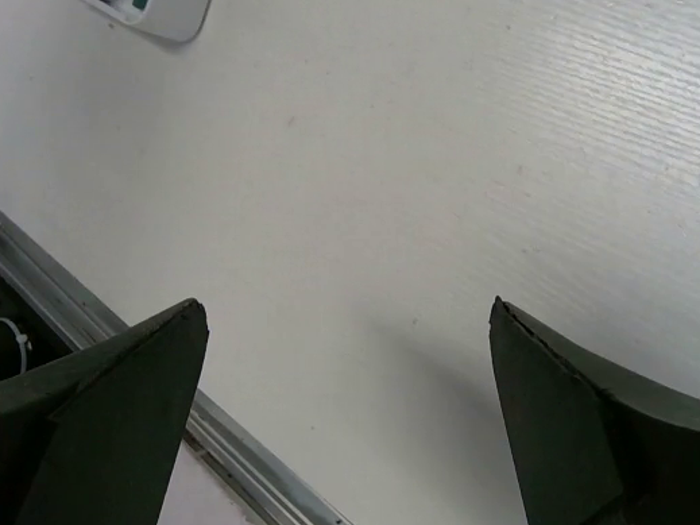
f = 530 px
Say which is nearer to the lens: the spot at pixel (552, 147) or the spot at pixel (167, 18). The spot at pixel (552, 147)
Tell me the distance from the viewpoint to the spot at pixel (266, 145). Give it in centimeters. Approx. 34.1 centimetres
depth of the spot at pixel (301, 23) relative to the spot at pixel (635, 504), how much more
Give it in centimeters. Approx. 25.2 centimetres
